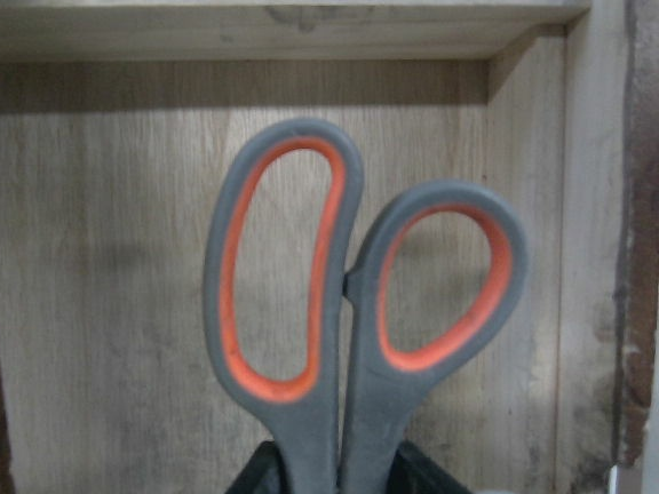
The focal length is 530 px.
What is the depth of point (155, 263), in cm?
20.2
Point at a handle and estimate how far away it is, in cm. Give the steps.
Position in the image: (296, 406)
Edge pixels: (203, 315), (338, 327)
Apparent size = √((338 − 203)² + (327 − 315)²) = 136 px
Physical size ≈ 3.4 cm
Distance = focal length × physical size ÷ apparent size = 530 × 3.4 ÷ 136 = 13.2 cm
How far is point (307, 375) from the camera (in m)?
0.129
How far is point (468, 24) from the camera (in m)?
0.163
